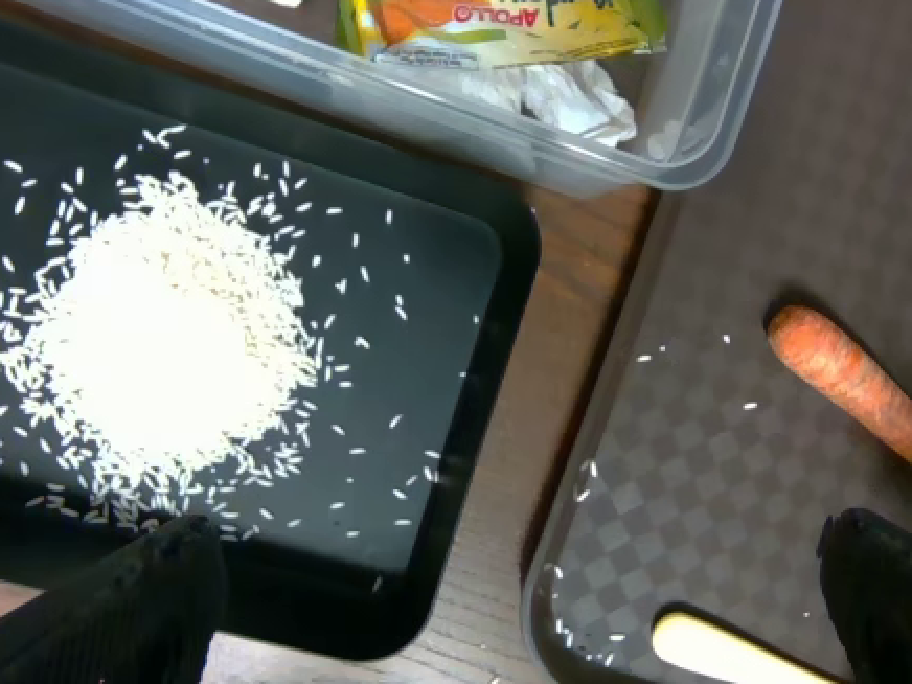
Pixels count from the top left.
the carrot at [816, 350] distance along gripper axis:
19.2 cm
the carrot sideways distance from gripper:
13.3 cm to the right
remaining gripper advance to the black tray at [333, 590]:
13.3 cm
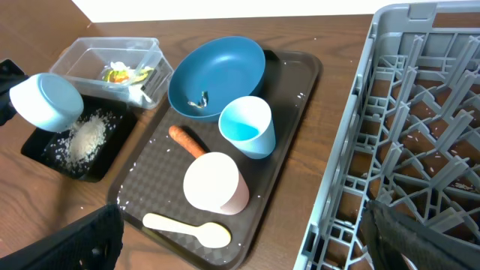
the black tray at [145, 191] distance along gripper axis:
28.6 cm
the black tray at [145, 191] sideways distance from gripper:
16.9 cm to the left
remaining gripper advance to the carrot:
33.6 cm
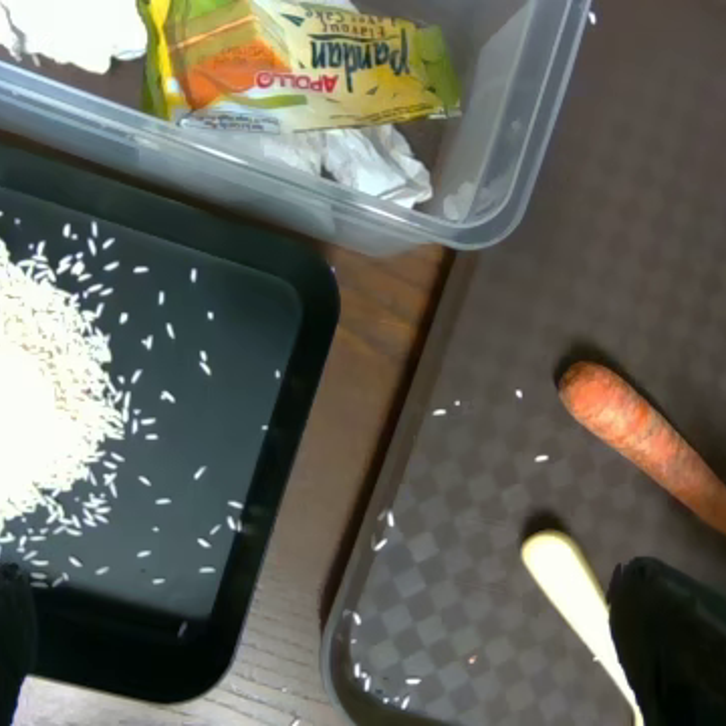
the carrot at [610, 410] distance along gripper axis:
19.1 cm
the carrot sideways distance from gripper:
13.5 cm to the right
